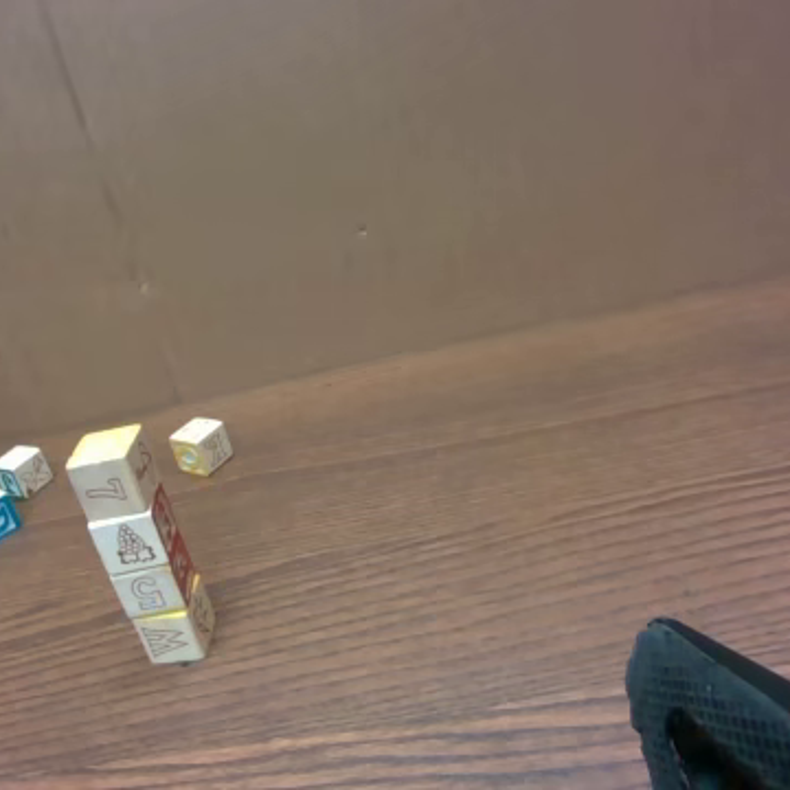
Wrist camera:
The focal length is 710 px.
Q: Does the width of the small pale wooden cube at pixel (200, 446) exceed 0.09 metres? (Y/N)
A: N
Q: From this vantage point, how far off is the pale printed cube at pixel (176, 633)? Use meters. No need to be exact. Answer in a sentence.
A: Relative to the camera, the pale printed cube at pixel (176, 633) sits at a depth of 0.35 metres.
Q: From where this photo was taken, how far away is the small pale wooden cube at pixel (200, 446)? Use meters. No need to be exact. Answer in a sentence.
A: In this image, the depth of the small pale wooden cube at pixel (200, 446) is roughly 0.51 metres.
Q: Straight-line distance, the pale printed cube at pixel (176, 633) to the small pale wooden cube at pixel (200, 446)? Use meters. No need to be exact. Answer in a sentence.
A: The distance of the pale printed cube at pixel (176, 633) from the small pale wooden cube at pixel (200, 446) is about 0.18 metres.
